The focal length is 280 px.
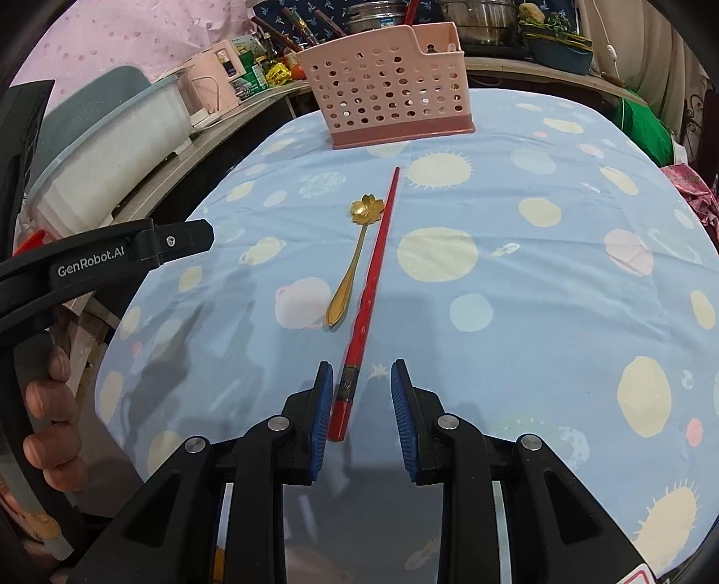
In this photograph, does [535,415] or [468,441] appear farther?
[535,415]

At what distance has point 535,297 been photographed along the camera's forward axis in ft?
0.45

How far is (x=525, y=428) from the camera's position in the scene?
102mm

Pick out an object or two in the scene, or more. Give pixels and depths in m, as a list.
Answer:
- flower-shaped bowl (366, 210): 0.212 m
- pink perforated utensil basket (386, 94): 0.249 m
- red chopstick (372, 279): 0.174 m

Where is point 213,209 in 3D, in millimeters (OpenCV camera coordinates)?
(-203, -127, 328)

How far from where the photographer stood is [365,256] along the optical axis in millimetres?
191

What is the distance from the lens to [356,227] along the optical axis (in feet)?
0.70

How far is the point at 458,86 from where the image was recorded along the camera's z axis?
0.23m

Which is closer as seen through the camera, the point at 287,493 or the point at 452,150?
the point at 287,493

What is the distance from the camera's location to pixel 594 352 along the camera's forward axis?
0.11 metres

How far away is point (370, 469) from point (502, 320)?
0.10 meters

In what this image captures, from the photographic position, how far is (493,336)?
0.437ft

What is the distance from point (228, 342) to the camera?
18.1 centimetres

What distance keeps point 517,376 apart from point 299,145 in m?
0.42

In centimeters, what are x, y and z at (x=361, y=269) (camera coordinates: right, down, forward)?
(0.0, -2.2, 18.5)

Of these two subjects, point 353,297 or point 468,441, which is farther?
point 353,297

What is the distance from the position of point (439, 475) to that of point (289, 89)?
0.82 metres

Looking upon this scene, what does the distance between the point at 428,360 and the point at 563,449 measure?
0.08 m
